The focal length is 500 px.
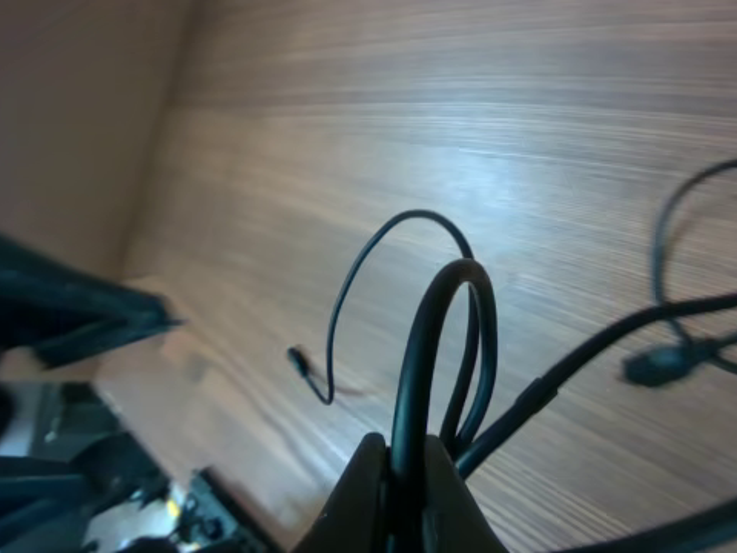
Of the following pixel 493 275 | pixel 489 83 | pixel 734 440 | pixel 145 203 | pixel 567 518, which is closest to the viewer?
pixel 734 440

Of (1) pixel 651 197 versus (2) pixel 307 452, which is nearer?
(1) pixel 651 197

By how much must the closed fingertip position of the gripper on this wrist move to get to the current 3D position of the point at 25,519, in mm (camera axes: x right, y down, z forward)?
(-101, 32, 48)

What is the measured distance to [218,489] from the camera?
24.70 inches

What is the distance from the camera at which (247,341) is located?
63.5cm

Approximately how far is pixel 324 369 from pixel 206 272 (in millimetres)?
279

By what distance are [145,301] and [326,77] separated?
1.586 feet

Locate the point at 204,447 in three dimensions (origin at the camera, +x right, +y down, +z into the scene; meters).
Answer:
(-0.213, 0.225, 0.670)

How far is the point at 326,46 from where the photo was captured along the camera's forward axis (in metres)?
0.605

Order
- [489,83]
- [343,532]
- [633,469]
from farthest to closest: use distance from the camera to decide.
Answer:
[489,83]
[633,469]
[343,532]

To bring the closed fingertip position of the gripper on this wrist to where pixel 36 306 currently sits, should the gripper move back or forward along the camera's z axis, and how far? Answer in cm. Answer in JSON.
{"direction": "forward", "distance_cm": 9.6}

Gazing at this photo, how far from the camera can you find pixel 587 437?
348 millimetres

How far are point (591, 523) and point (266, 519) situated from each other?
37.3cm

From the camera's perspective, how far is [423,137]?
1.592ft

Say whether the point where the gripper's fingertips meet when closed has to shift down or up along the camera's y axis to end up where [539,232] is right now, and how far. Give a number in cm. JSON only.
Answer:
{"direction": "up", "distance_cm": 7.0}

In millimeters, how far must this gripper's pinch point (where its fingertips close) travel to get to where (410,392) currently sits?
20

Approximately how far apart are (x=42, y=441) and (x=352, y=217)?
234.1cm

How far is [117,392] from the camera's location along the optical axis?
2.838 ft

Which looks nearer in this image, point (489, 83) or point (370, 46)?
point (489, 83)

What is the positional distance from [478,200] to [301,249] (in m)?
0.234

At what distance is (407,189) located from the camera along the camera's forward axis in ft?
1.609

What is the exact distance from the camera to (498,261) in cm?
41.3

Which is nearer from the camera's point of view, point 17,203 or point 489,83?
point 489,83

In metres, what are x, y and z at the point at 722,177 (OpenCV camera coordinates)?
(0.234, -0.065, 0.310)

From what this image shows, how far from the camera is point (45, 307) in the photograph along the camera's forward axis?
0.629ft

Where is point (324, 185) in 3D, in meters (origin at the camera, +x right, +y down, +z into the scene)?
(-0.049, -0.104, 0.573)
